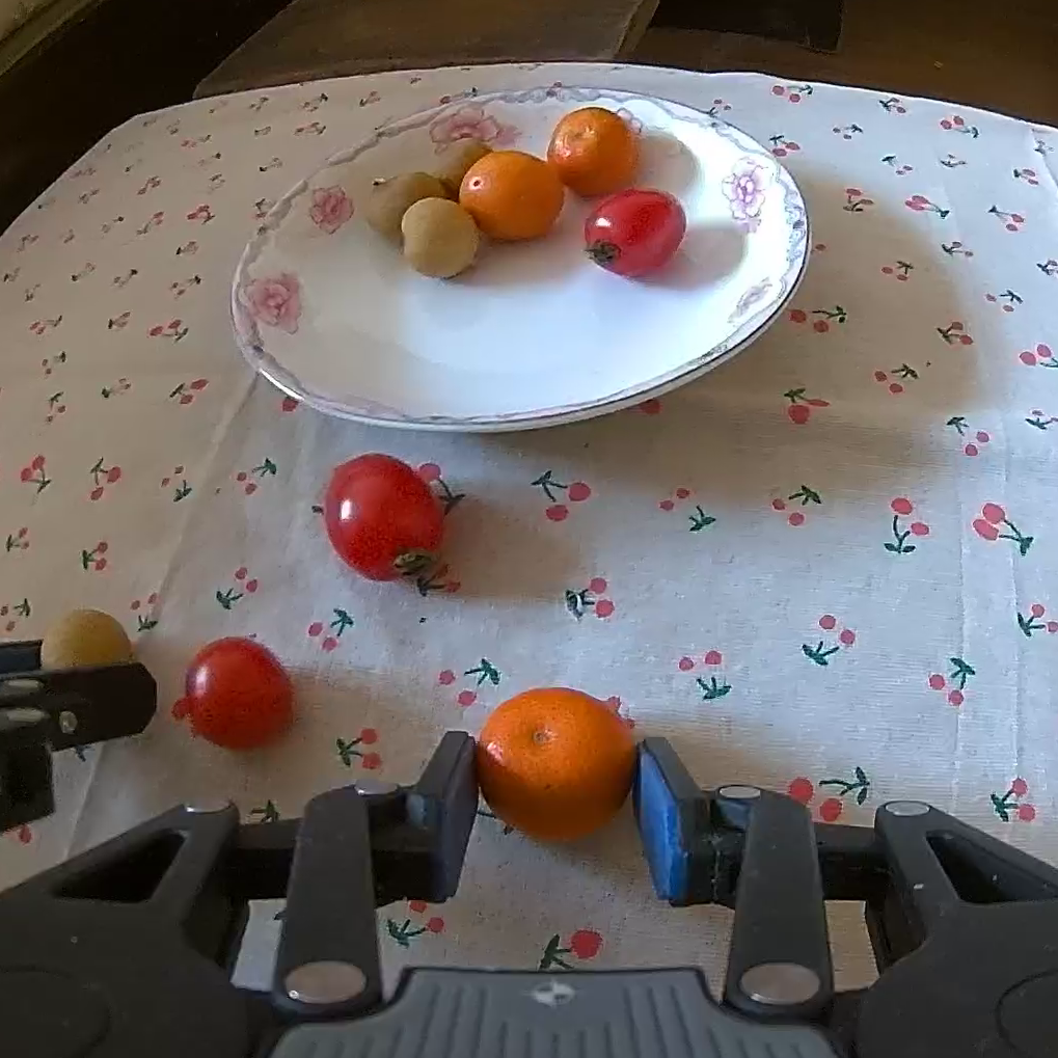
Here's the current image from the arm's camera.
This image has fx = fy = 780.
Of the plate at (535,337) and the orange at (552,759), nearest the camera position is the orange.
The real-world width of the orange at (552,759) is close to 2.9 cm.
In camera coordinates, the smaller tomato at (633,229) has a depth of 22.7 cm.
